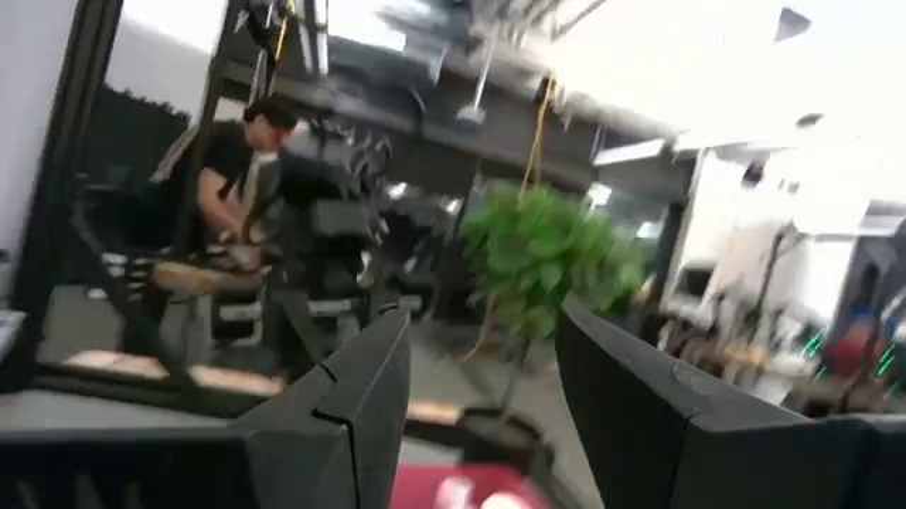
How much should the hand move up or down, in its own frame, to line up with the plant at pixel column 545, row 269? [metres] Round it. 0.14 down
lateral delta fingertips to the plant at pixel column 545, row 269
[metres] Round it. 0.09 to the right
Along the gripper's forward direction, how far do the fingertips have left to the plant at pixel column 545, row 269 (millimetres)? 371
